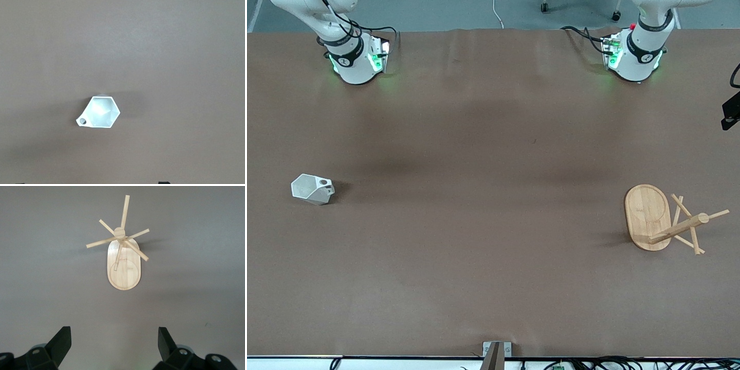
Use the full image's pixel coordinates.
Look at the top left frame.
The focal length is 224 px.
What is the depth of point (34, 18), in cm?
58.6
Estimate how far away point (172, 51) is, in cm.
60.4
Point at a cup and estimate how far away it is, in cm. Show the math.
Pixel: (100, 113)
Edges: (83, 112), (119, 112)
Apparent span = 119 - 83 = 36 px
Actual span: about 9.4 cm
Depth = focal length * actual span / apparent span = 224 * 9.4 / 36 = 58.5 cm
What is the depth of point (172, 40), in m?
0.599
